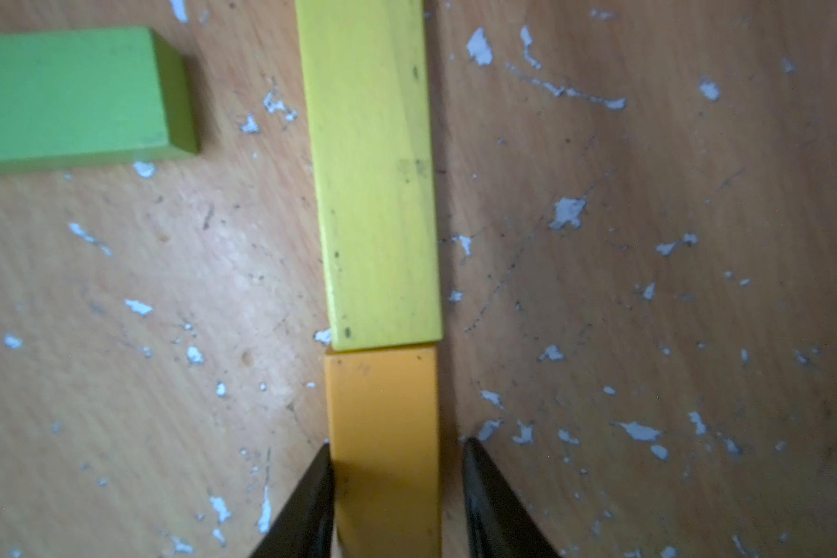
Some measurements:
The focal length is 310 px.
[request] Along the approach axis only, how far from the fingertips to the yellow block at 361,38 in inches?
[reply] 1.0 in.
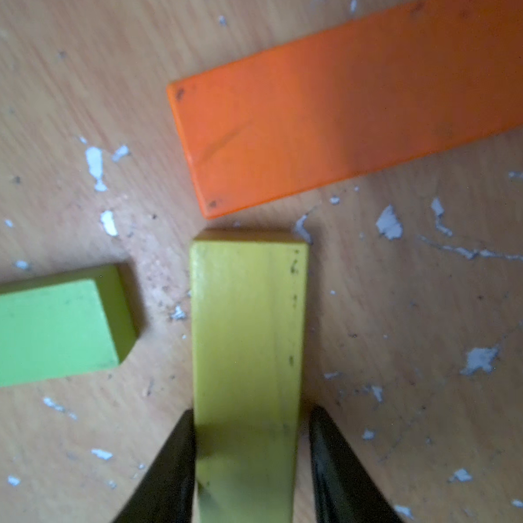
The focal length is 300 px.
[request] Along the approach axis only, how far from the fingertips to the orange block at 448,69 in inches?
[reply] 0.5 in.
